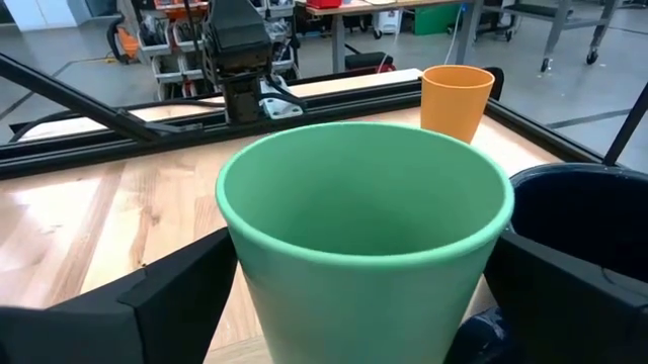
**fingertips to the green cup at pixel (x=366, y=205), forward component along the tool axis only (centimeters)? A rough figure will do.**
4 cm

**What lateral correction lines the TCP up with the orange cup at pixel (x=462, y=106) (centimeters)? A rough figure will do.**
right: 14 cm

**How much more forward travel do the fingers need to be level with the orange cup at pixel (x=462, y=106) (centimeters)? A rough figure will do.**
27 cm

